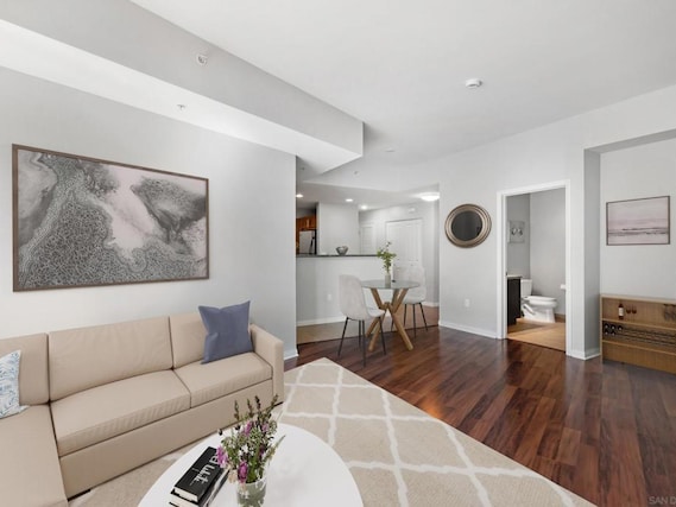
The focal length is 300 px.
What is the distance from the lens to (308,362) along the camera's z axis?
10.6ft

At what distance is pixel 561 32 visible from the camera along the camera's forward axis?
2.06 metres

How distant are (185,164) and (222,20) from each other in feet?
3.90

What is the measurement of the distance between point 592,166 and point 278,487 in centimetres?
428

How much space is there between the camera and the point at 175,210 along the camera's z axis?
2612 millimetres

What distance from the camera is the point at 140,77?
200 cm

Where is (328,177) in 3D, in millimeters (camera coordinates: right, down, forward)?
(-162, -1309, 5128)

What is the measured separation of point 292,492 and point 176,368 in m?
1.56

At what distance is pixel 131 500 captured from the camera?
1.49 metres

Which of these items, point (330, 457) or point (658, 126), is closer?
point (330, 457)

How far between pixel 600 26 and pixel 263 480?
325cm

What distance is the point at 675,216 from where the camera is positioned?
301 cm

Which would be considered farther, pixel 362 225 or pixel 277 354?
pixel 362 225

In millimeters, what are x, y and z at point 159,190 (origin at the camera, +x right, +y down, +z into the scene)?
(-1497, -530, 2525)

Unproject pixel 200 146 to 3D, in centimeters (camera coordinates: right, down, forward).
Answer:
(-127, -99, 277)

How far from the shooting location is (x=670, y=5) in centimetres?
184

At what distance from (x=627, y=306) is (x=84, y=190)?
510 cm

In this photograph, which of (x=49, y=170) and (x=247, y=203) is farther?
(x=247, y=203)

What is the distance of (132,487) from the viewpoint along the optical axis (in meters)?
1.57

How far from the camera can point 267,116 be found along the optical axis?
257cm

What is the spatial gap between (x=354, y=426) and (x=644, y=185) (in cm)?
392

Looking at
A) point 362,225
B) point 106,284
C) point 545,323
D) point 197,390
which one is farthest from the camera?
point 362,225

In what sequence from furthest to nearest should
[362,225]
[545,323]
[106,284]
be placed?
[362,225], [545,323], [106,284]
